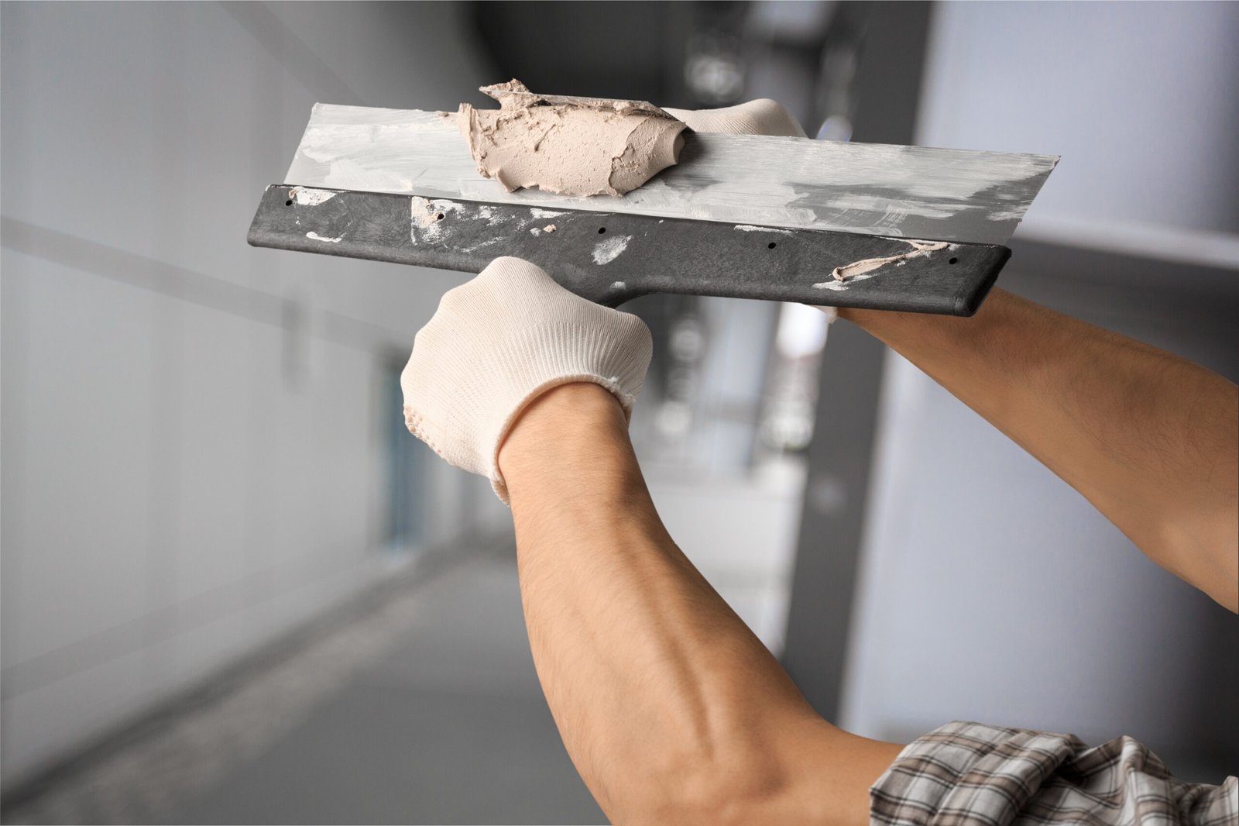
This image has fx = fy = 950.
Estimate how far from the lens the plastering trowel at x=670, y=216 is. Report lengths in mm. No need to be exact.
Looks like 495 millimeters.
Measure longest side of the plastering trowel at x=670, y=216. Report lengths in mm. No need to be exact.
I make the plastering trowel at x=670, y=216 about 385 millimeters.
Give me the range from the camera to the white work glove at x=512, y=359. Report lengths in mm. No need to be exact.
The white work glove at x=512, y=359 sits about 429 millimeters away.
